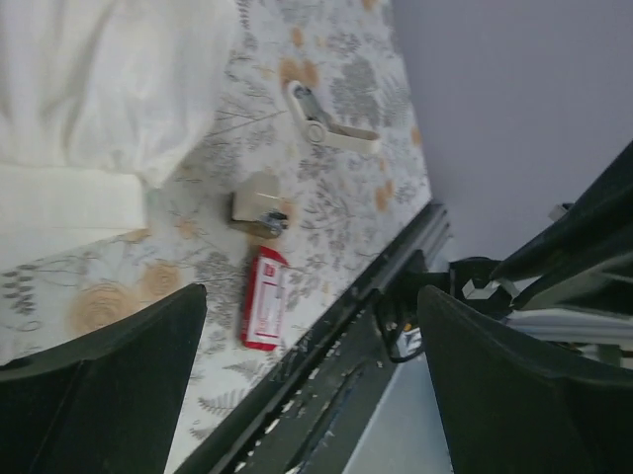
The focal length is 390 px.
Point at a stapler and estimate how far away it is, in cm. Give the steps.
Pixel: (331, 126)
Endpoints: (287, 100), (367, 153)
Span in the image = sqrt((367 - 287)^2 + (153 - 100)^2) = 96 px
Real span: about 9.7 cm
Depth = focal length * real span / span in the image = 390 * 9.7 / 96 = 39.4 cm
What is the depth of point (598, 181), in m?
0.177
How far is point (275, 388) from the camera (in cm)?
33.9
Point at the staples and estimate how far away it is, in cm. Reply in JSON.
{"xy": [265, 219], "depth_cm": 30.9}
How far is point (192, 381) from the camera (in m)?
0.265
